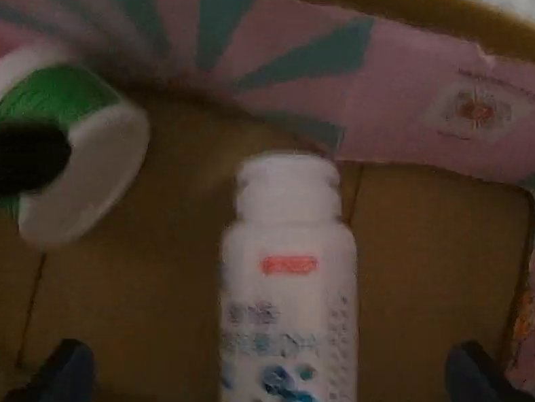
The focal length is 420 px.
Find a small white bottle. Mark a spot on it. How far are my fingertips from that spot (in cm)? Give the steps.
Where the fingertips would meet: at (271, 340), depth ≈ 12.9 cm
Small white bottle: at (290, 251), depth ≈ 13.0 cm
Forward = object depth - fingertip depth = 13.0 - 12.9 = 0.1 cm
Right of the fingertips ≈ 0.6 cm
Down from the fingertips ≈ -2.8 cm
Total distance = √(forward² + right² + down²) = √(0.1² + 0.6² + (-2.8)²) = 2.9 cm
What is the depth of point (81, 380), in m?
0.095
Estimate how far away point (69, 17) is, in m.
0.129
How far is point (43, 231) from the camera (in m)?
0.142
